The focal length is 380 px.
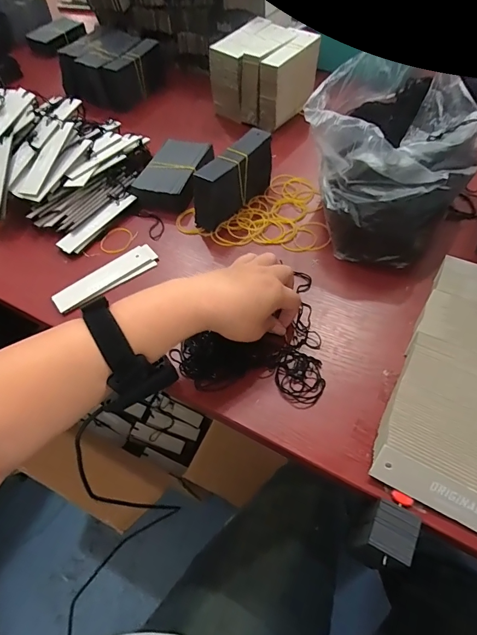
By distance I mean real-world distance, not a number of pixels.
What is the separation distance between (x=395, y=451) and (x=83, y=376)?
0.25 metres

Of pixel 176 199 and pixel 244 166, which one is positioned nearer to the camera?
pixel 244 166

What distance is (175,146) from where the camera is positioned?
58.2cm

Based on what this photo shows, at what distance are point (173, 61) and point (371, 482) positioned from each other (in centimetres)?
87.3

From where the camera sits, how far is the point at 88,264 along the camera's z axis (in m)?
0.49

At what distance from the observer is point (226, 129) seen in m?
0.67

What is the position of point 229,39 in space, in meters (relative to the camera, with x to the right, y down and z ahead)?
(-0.015, -0.465, 0.627)

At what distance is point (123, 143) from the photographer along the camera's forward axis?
0.57m

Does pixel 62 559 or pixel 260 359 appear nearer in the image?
pixel 260 359

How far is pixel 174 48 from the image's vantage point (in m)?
0.80

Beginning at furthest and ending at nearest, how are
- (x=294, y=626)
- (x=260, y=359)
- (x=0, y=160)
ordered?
(x=0, y=160) → (x=294, y=626) → (x=260, y=359)

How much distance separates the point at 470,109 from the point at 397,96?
4.35 inches

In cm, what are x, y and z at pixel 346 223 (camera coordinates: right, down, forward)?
(12.5, -10.9, 43.5)

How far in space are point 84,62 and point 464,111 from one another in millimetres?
637

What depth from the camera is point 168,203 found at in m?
0.55

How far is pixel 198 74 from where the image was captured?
2.668ft

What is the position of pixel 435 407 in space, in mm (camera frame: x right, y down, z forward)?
(169, 77, 321)

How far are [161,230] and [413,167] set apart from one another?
12.61 inches

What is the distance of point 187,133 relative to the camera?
66.4cm

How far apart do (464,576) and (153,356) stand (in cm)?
54.1

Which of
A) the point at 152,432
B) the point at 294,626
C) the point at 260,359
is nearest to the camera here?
the point at 260,359

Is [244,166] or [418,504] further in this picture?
[244,166]

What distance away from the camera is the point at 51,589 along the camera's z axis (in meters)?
0.86
